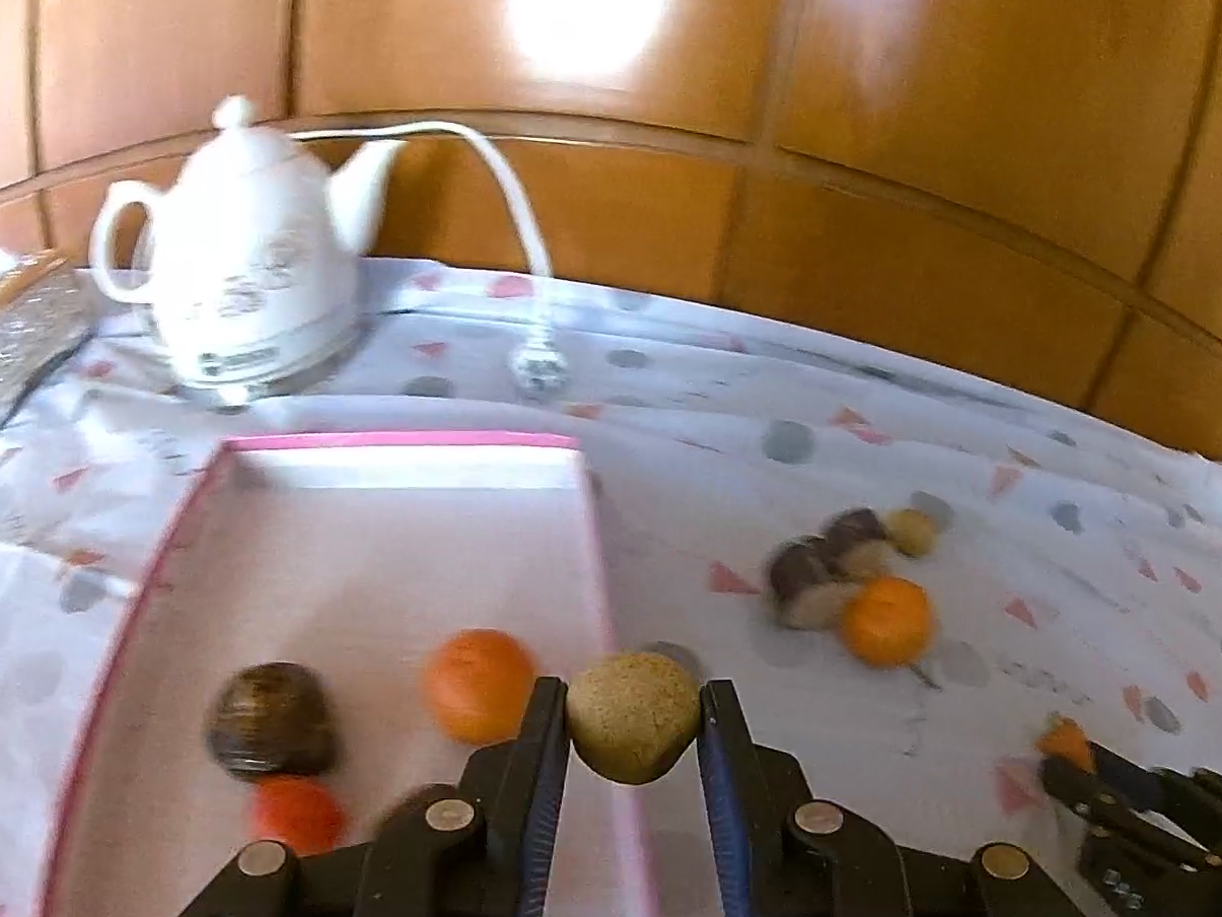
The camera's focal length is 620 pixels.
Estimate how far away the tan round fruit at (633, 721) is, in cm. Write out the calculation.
Actual span ≈ 2.4 cm
Opposite edges: (633, 652), (633, 786)
Apparent span = 786 − 652 = 134 px
Distance = focal length × actual span / apparent span = 620 × 2.4 / 134 = 11.1 cm
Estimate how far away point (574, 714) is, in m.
0.108
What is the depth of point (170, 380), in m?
0.352
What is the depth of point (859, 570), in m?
0.295
